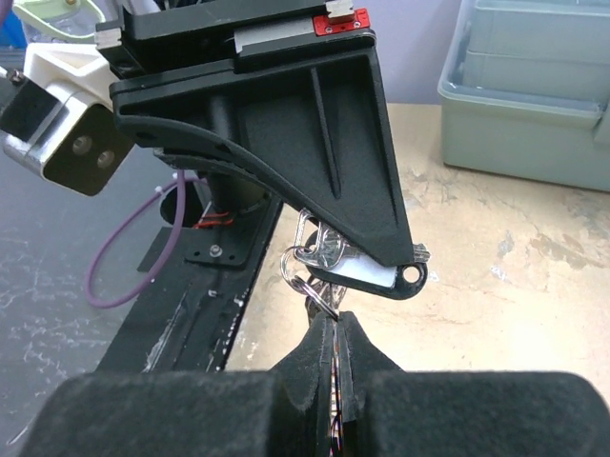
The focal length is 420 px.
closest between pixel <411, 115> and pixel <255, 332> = pixel <255, 332>
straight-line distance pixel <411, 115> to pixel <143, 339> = 474 mm
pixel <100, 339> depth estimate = 407 mm
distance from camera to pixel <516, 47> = 399 mm
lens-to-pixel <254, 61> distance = 149 mm
